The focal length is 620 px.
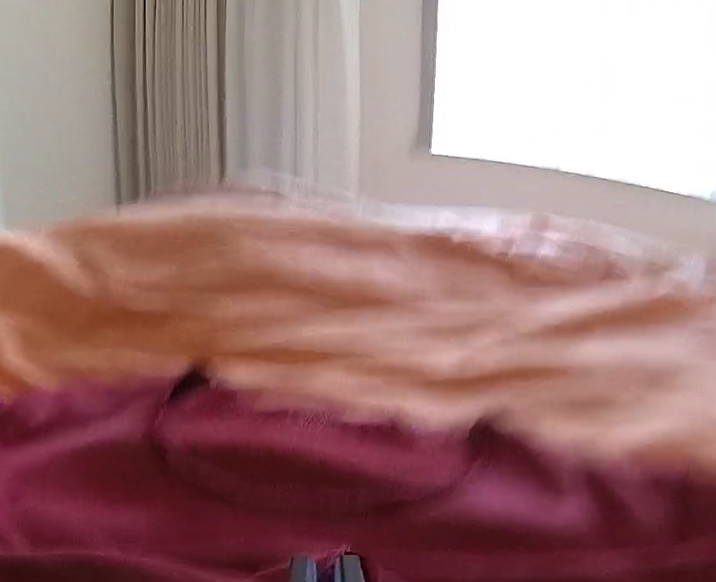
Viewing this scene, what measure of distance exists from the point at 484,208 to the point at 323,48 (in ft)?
3.128

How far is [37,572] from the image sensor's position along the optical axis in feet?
0.588

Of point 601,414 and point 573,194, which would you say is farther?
point 573,194

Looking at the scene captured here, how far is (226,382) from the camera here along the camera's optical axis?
1.117 ft

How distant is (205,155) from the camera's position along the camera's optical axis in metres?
2.696

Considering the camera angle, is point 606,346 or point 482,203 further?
point 482,203

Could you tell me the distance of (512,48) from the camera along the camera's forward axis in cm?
258.8

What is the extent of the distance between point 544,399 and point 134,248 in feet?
1.152

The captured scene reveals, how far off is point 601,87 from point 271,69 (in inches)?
57.12

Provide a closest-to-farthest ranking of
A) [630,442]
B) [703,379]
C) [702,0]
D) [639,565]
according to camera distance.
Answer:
[639,565]
[630,442]
[703,379]
[702,0]

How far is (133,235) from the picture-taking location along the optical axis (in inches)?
20.48

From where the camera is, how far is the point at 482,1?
8.417ft

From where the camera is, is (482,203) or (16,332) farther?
(482,203)

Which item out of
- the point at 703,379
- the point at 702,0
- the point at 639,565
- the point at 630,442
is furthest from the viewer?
the point at 702,0

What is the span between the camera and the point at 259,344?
390 mm

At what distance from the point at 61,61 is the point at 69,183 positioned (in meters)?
0.543

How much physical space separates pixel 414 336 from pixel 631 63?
2682 mm

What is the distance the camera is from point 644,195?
7.995 feet

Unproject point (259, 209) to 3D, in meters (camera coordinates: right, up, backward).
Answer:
(-0.090, 0.078, -0.568)

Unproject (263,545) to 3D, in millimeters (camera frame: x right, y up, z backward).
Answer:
(-36, -95, -217)

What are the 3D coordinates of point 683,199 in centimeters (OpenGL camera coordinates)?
(139.5, 45.9, -239.7)

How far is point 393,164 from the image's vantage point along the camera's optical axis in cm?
264.3

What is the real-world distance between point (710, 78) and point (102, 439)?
3041 mm
